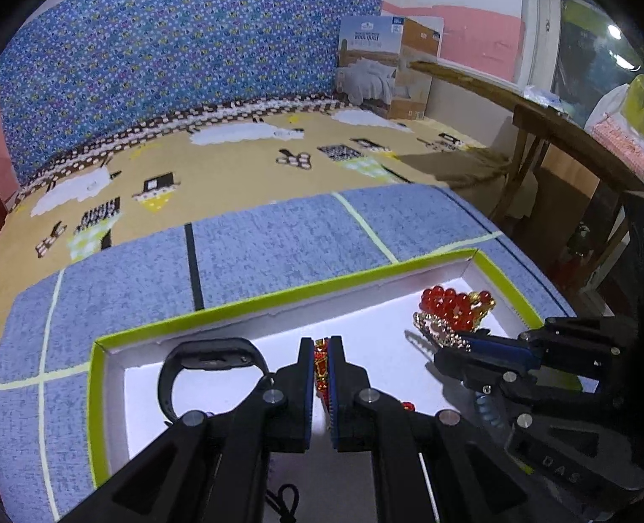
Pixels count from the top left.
**Question:** Estimate depth: pixel (258, 304). Tell me briefly.
**Answer:** Approximately 134 millimetres.

**Question:** Estimate the real-world distance between pixel (258, 304) and pixel (301, 154). Tell me briefly.
**Answer:** approx 499 millimetres

**Question:** Tell me the distance from the viewpoint to pixel (296, 233). Tell me briefly.
**Answer:** Roughly 224 millimetres from the viewpoint.

**Question:** please estimate depth for pixel (263, 73)
Tell me briefly.
**Answer:** 951 millimetres from the camera.

**Question:** nearer the camera? pixel (301, 154) or pixel (382, 85)
Answer in a sentence.
**Answer:** The nearer one is pixel (301, 154).

**Question:** How far is pixel (150, 424) from me, looking through this camera? Tell me briefly.
**Answer:** Depth: 98 millimetres.

**Question:** Tell me the distance between the camera and pixel (527, 228). Tell me briefly.
**Answer:** 854 millimetres, roughly.

